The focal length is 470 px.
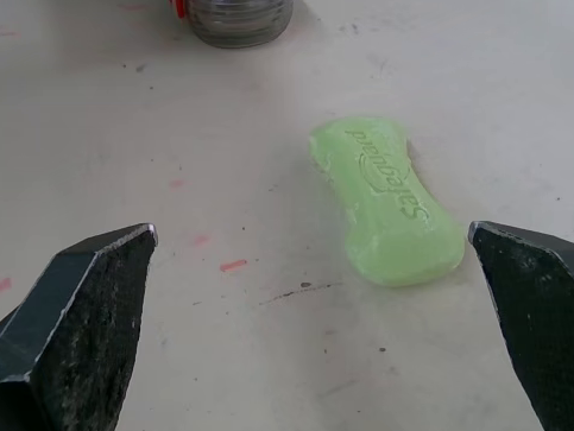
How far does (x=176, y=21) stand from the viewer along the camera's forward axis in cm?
32.7

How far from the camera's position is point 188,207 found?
0.212m

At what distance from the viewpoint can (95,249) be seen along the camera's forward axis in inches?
3.00

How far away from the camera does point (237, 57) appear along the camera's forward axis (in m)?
0.300

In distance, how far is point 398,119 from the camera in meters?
0.260

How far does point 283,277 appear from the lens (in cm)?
19.1

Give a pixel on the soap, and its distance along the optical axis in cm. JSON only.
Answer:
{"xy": [388, 200], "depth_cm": 19.9}

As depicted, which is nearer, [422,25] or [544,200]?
[544,200]

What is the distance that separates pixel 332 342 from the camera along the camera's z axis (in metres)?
0.174

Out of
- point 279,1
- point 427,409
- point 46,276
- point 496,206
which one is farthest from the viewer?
point 279,1

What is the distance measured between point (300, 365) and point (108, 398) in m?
0.103

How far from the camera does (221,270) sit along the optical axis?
19.2 cm

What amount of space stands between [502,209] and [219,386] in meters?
0.152

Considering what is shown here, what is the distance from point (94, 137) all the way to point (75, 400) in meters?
0.203

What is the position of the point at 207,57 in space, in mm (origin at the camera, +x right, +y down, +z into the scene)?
(-53, -104, 298)

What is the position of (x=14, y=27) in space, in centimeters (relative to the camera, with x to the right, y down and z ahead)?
(-19.1, -13.2, 31.1)

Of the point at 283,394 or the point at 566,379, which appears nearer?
the point at 566,379

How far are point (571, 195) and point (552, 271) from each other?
0.183 metres
